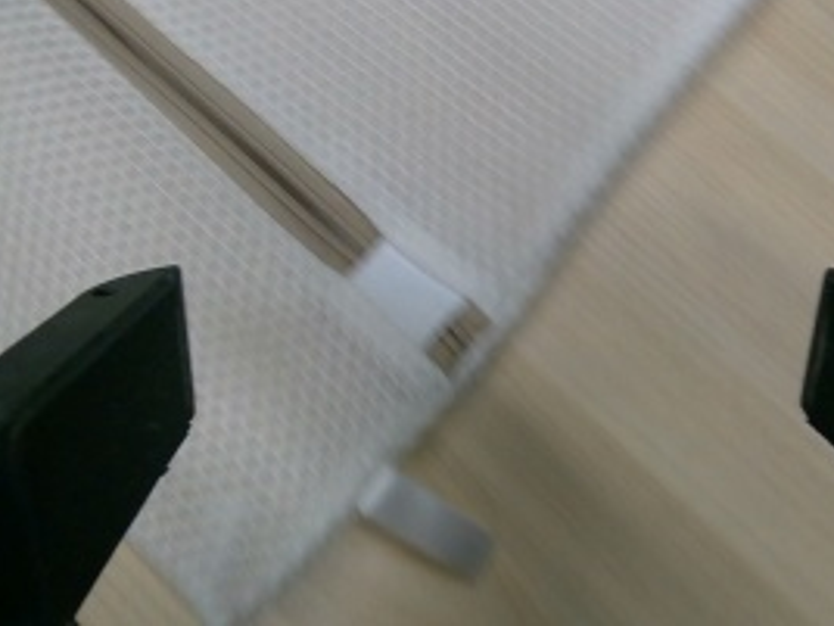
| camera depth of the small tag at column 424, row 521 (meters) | 0.148 |
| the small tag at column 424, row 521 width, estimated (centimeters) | 1.3 |
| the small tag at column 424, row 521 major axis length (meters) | 0.030 |
